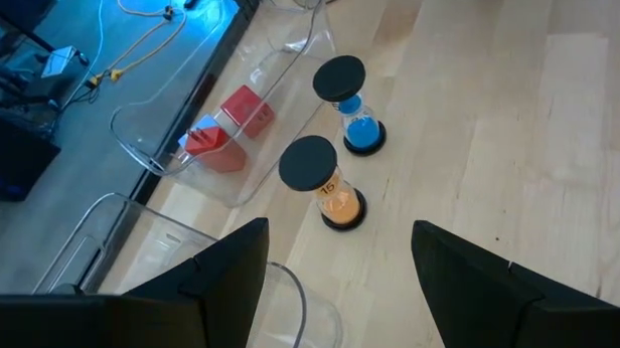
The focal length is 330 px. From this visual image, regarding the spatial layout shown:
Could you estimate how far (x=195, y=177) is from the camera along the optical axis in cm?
43.0

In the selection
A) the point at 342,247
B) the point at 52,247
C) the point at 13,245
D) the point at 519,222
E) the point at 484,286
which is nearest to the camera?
the point at 484,286

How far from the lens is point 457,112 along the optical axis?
33.1 cm

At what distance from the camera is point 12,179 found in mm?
2129

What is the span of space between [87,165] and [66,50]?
1397 mm

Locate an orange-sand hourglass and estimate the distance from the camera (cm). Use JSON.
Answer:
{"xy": [329, 185], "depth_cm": 25.1}

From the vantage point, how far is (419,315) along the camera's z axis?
0.848 ft

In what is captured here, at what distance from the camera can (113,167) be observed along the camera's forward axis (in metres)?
1.981

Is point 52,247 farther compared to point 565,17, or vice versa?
point 52,247

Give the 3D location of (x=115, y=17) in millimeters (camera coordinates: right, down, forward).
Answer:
(-1897, -1524, 3144)

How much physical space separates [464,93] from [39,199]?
2654 mm

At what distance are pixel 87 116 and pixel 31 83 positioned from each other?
875mm

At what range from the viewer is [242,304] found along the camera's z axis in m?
0.079

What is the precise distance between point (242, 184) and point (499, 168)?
0.275m

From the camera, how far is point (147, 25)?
109.91 inches

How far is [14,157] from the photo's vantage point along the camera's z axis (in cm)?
214.0

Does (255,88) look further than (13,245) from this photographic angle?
No

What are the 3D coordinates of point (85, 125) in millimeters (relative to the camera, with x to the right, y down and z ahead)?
(-1666, -361, 2386)
